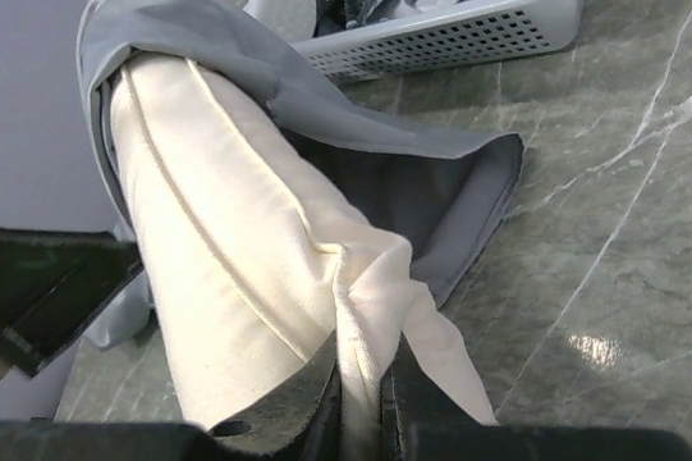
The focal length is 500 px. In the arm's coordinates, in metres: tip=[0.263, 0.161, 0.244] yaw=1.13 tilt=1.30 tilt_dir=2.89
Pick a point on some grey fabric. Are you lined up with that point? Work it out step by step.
Grey fabric: pixel (435, 186)
Where the gripper would land if it went straight down: (583, 409)
Offset right in the picture ≈ -0.089 m
Offset up in the picture ≈ 0.185 m
Picture right, in the arm's axes = (cos(yaw), sin(yaw)) = (cos(1.13), sin(1.13)) = (0.427, 0.904)
Picture up, in the arm's axes = (-sin(yaw), cos(yaw)) = (-0.904, 0.427)
Move = offset right * picture right + offset up * picture up = -0.089 * (0.427, 0.904) + 0.185 * (-0.904, 0.427) = (-0.205, -0.001) m
New position = tip + move = (0.263, 0.161) + (-0.205, -0.001) = (0.058, 0.160) m
Length of the move = sqrt((-0.205)^2 + (-0.001)^2) = 0.205 m
Lined up (within 0.02 m)? 0.205 >= 0.02, so no
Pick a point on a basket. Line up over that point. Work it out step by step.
Basket: pixel (532, 19)
Where the gripper would land if it went straight down: (583, 409)
Offset right in the picture ≈ 0.019 m (measured in the arm's xy plane; from this camera angle, the point appears left of the landing spot)
Offset up in the picture ≈ 0.265 m
Picture right, in the arm's axes = (cos(yaw), sin(yaw)) = (cos(1.13), sin(1.13)) = (0.427, 0.904)
Picture up, in the arm's axes = (-sin(yaw), cos(yaw)) = (-0.904, 0.427)
Move = offset right * picture right + offset up * picture up = 0.019 * (0.427, 0.904) + 0.265 * (-0.904, 0.427) = (-0.231, 0.130) m
New position = tip + move = (0.263, 0.161) + (-0.231, 0.130) = (0.032, 0.291) m
Length of the move = sqrt((-0.231)^2 + 0.130^2) = 0.265 m
Lined up to begin with (within 0.02 m)? 0.265 >= 0.02, so no
